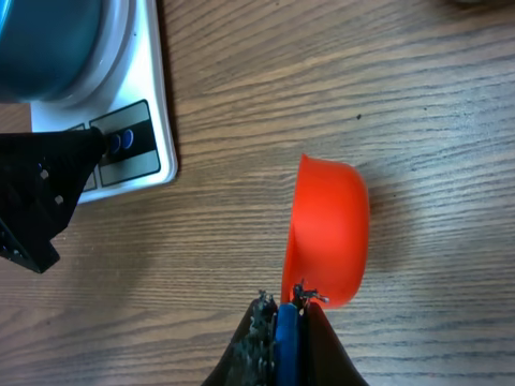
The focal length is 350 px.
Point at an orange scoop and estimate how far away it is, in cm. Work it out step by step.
Location: (328, 221)
Edges: (289, 228), (367, 239)
Size in pixels = √((367 - 289)² + (239 - 228)²) = 79 px
Actual size ≈ 3.0 cm
Depth = focal length × actual size / size in pixels = 350 × 3.0 / 79 = 13.3 cm
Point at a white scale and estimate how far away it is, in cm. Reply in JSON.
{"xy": [112, 101], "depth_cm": 27.2}
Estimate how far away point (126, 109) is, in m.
0.267
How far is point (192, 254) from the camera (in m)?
0.263
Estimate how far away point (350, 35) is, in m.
0.216
